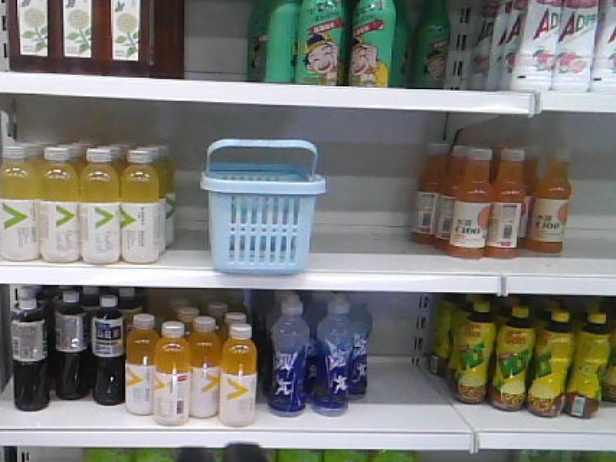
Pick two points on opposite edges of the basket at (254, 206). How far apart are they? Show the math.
Real span ≈ 16.5 cm
Opposite edges: (209, 206), (314, 206)
Apparent span = 314 - 209 = 105 px
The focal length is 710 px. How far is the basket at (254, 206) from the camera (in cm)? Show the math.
Depth = focal length · real span / apparent span = 710 · 16.5 / 105 = 111.6 cm
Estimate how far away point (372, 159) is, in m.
1.485
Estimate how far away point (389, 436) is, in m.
1.290
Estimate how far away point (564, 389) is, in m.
1.374
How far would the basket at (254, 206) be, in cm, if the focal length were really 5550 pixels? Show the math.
Depth = focal length · real span / apparent span = 5550 · 16.5 / 105 = 872.1 cm
